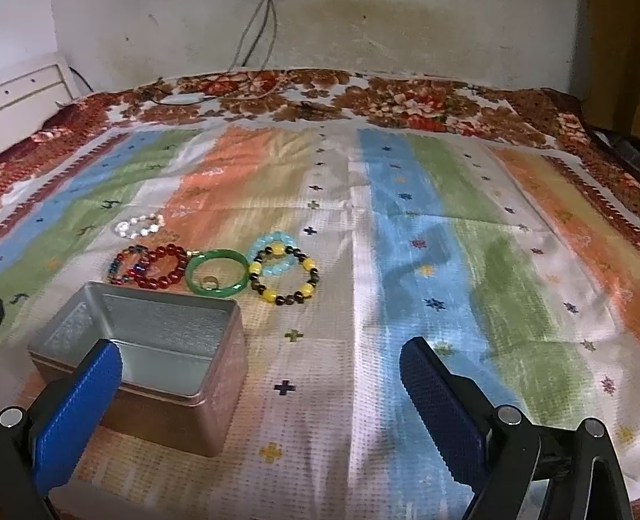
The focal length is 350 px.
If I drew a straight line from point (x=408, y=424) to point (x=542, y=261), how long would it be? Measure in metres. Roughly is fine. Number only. 0.32
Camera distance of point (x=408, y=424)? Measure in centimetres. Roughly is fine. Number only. 24
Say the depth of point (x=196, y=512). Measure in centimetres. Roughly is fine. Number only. 17
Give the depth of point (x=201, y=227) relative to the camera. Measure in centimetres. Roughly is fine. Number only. 45
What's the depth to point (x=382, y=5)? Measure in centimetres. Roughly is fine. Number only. 91
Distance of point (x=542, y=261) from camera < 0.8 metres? yes
